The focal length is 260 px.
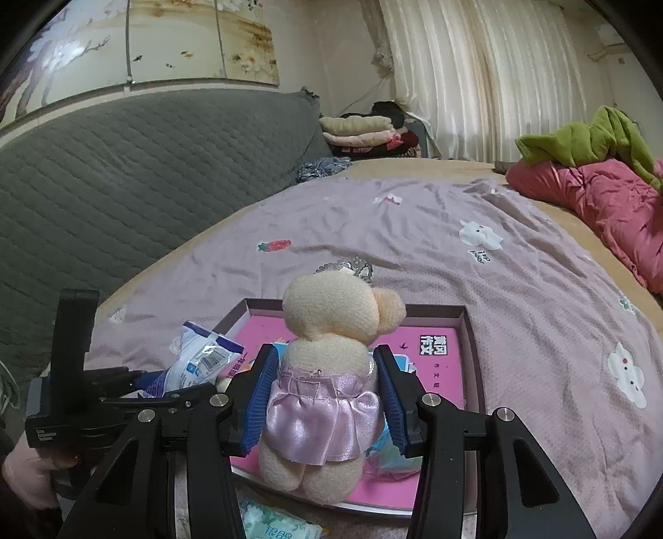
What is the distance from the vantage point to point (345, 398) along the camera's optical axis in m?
0.090

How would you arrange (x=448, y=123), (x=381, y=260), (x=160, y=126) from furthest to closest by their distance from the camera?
(x=448, y=123)
(x=160, y=126)
(x=381, y=260)

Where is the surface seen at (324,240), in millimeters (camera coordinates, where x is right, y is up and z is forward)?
(-6, 90, 526)

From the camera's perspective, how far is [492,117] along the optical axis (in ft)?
5.591

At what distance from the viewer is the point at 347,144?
5.320 ft

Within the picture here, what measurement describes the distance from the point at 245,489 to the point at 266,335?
0.204 metres

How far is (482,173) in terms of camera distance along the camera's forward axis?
38.19 inches

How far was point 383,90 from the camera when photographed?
2.030 metres

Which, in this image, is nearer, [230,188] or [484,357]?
[484,357]

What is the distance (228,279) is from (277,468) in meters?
0.423

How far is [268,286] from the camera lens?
1.401ft

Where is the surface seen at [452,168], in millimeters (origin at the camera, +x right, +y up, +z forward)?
(640, 589, 1098)

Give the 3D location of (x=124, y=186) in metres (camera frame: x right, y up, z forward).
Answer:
(-0.567, 0.273, 0.507)

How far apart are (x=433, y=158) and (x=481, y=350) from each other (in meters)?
2.580

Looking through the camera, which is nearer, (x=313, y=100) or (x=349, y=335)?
(x=349, y=335)

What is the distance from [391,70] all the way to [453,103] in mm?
714

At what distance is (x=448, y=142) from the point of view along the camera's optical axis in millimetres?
2098

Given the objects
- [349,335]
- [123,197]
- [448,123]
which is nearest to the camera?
[349,335]

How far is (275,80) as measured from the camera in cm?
137.6

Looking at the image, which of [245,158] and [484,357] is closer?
[484,357]

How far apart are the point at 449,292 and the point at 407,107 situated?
8.444 feet

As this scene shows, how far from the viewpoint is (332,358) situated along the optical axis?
0.320 feet

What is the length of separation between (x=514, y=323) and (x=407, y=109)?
2.630 m
